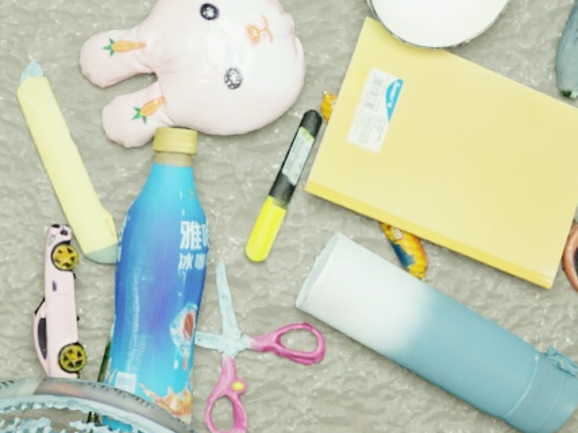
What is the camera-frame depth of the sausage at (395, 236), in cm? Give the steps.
Edges: (323, 93), (424, 278)
Real size across the line of sight: about 15.9 cm
Size in the image = sqrt((424 - 323)^2 + (278 - 93)^2) = 211 px
Focal length: about 1240 px
Distance from the camera = focal length * real size / size in the image = 1240 * 15.9 / 211 = 93.4 cm
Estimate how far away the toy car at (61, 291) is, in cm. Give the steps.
Edges: (51, 225), (63, 378)
Real size across the line of sight: about 10.9 cm
Size in the image = sqrt((63 - 51)^2 + (378 - 225)^2) = 153 px
Distance from the camera = focal length * real size / size in the image = 1240 * 10.9 / 153 = 88.3 cm
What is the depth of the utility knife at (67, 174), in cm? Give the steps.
Edges: (22, 71), (112, 263)
Real size across the line of sight: about 15.5 cm
Size in the image = sqrt((112 - 22)^2 + (263 - 71)^2) = 212 px
Distance from the camera = focal length * real size / size in the image = 1240 * 15.5 / 212 = 90.7 cm
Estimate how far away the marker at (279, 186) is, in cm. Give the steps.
Edges: (317, 111), (252, 261)
Real size across the line of sight: about 12.3 cm
Size in the image = sqrt((317 - 252)^2 + (261 - 111)^2) = 163 px
Distance from the camera = focal length * real size / size in the image = 1240 * 12.3 / 163 = 93.6 cm
